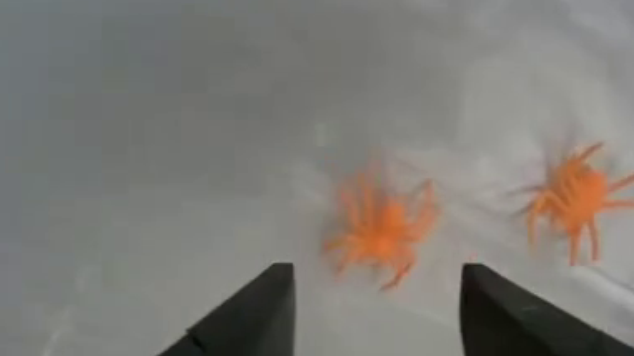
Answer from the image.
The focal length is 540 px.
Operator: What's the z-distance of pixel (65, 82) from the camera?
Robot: In camera coordinates, pixel (65, 82) has a depth of 4.6 inches.
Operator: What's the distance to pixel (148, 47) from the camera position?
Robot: The distance from the camera to pixel (148, 47) is 4.6 inches.
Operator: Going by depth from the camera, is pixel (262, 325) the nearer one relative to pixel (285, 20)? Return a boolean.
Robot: True
